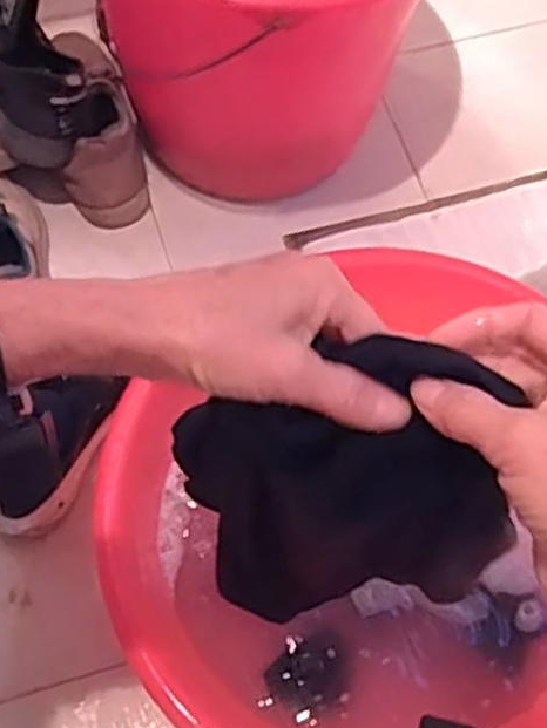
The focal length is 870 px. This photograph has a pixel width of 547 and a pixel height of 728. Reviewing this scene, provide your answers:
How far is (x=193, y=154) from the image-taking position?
933 millimetres

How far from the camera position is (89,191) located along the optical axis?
965 millimetres

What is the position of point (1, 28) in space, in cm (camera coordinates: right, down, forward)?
(-26.8, -32.6, 89.1)

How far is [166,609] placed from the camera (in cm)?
70.4

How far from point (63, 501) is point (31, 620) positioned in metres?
0.116

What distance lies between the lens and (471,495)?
40.9cm

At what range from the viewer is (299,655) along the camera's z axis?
726 millimetres

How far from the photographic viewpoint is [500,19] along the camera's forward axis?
1.152 meters

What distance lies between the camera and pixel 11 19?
88.9 cm

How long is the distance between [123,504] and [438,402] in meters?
0.392

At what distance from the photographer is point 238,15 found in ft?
2.338

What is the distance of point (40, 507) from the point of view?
79.2 cm

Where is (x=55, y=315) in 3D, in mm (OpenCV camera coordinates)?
(-79, -16, 320)

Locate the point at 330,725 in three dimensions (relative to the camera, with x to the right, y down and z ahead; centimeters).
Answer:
(4.7, 30.3, 70.5)
